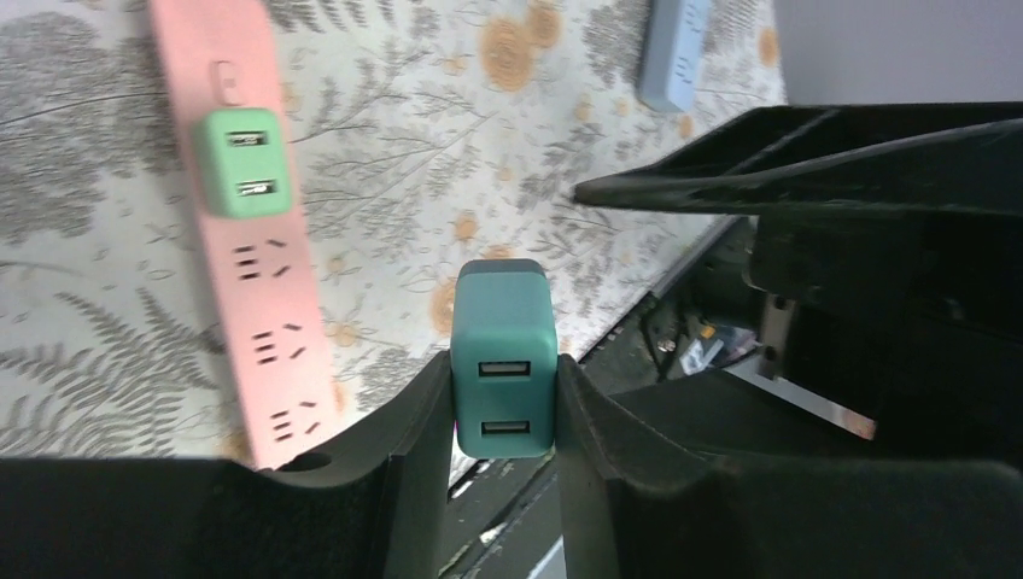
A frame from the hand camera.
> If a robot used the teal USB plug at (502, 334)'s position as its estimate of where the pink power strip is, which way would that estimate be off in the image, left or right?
Right.
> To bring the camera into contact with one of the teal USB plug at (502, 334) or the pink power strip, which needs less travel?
The teal USB plug.
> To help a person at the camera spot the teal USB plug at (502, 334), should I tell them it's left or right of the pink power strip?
Right.
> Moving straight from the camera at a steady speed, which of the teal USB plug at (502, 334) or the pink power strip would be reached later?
The pink power strip.
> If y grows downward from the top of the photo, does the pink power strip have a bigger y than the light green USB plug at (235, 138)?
No.
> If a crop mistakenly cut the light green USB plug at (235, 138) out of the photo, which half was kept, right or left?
Right.
